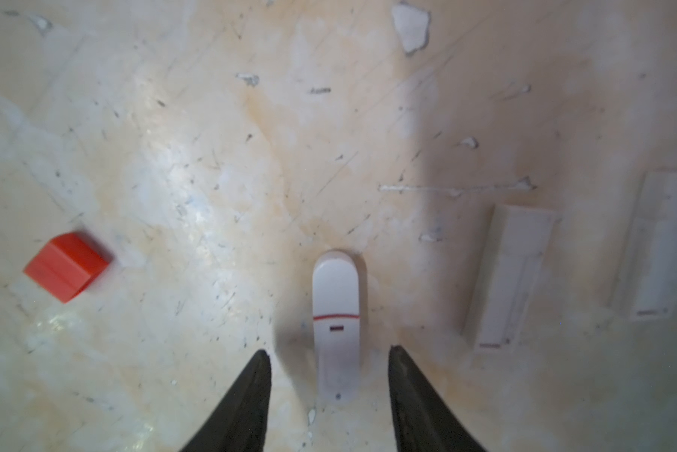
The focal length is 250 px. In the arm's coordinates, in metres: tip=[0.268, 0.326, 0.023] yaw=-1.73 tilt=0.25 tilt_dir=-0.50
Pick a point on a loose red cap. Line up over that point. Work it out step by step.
Loose red cap: at (67, 266)
Going straight down, the gripper lands at: (328, 352)
Offset right in the picture: about -0.088 m
Offset up in the picture: about 0.037 m
Picture right, in the arm's axes = (cos(yaw), sin(yaw)) = (cos(-1.73), sin(-1.73)) = (-0.159, -0.987)
Picture up, in the arm's axes = (-sin(yaw), cos(yaw)) = (0.987, -0.159)
Move = offset right * picture right + offset up * picture up = -0.088 * (-0.159, -0.987) + 0.037 * (0.987, -0.159) = (0.051, 0.081) m
Goal = tip + move = (0.268, 0.326) + (0.051, 0.081) = (0.319, 0.407) m
Distance to move = sqrt(0.051^2 + 0.081^2) = 0.096 m
Lined up to begin with (within 0.02 m)? 0.096 >= 0.02, so no
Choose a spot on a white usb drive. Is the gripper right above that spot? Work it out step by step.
White usb drive: at (336, 289)
Going straight down, the gripper lands at: (328, 352)
Offset right in the picture: about 0.002 m
Offset up in the picture: about 0.026 m
Picture right, in the arm's axes = (cos(yaw), sin(yaw)) = (cos(-1.73), sin(-1.73)) = (-0.159, -0.987)
Picture up, in the arm's axes = (-sin(yaw), cos(yaw)) = (0.987, -0.159)
Move = offset right * picture right + offset up * picture up = 0.002 * (-0.159, -0.987) + 0.026 * (0.987, -0.159) = (0.025, -0.006) m
Goal = tip + move = (0.268, 0.326) + (0.025, -0.006) = (0.293, 0.320) m
Distance to move = sqrt(0.025^2 + (-0.006)^2) = 0.026 m
Lined up (within 0.02 m)? 0.026 >= 0.02, so no
